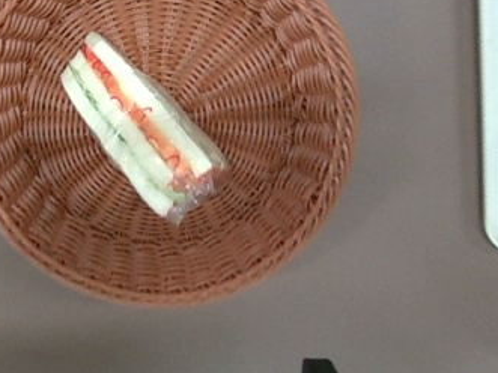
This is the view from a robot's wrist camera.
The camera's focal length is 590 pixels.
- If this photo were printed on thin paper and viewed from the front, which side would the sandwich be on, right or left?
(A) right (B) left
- B
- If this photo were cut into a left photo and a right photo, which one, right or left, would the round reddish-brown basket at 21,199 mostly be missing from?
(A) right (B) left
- A
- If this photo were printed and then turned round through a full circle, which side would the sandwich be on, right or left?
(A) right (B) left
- B
